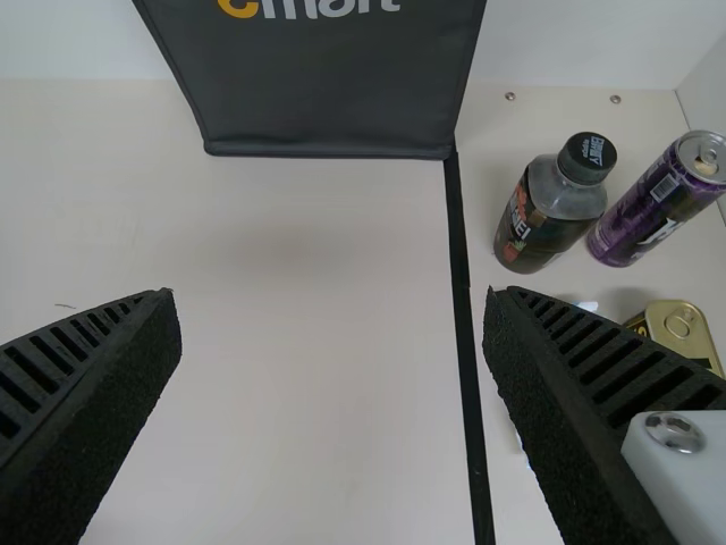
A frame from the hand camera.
1. How wide is the bottle, so I know how far to open the claw?
7.7 centimetres
